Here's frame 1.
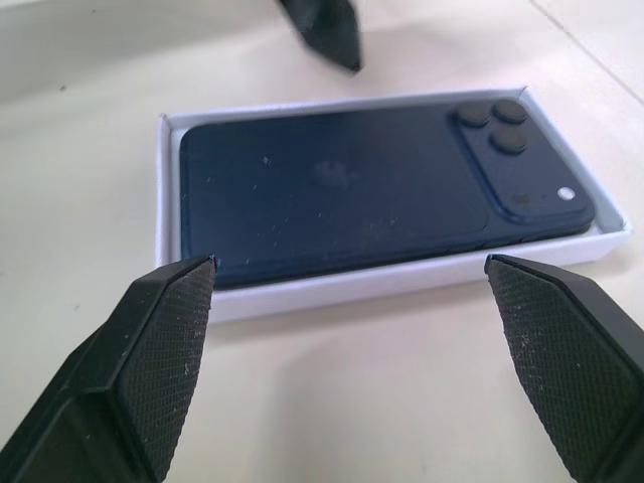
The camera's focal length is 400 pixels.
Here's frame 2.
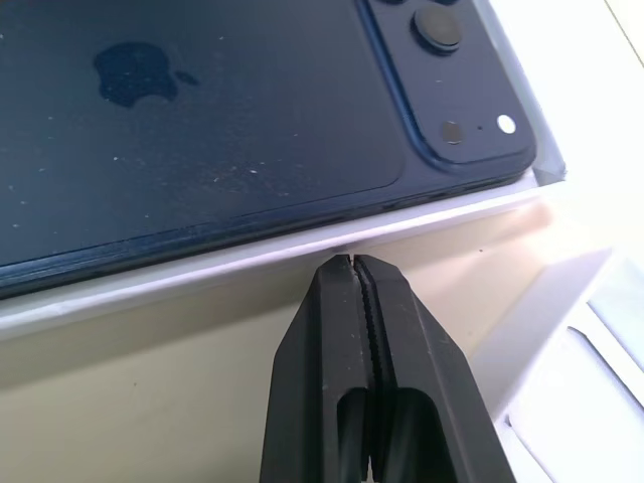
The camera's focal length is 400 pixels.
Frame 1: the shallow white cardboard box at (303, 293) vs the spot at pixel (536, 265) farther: the shallow white cardboard box at (303, 293)
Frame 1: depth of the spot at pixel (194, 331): 8.5 centimeters
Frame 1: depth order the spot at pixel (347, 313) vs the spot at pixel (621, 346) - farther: the spot at pixel (347, 313)
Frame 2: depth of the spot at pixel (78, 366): 8.7 centimeters
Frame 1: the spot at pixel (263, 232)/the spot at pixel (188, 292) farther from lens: the spot at pixel (263, 232)
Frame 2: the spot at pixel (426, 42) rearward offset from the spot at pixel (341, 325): 4.5 centimeters
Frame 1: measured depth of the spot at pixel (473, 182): 16.7 centimeters
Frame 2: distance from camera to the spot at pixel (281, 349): 6.9 centimeters
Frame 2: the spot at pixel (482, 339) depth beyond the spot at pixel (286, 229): 3.7 centimeters
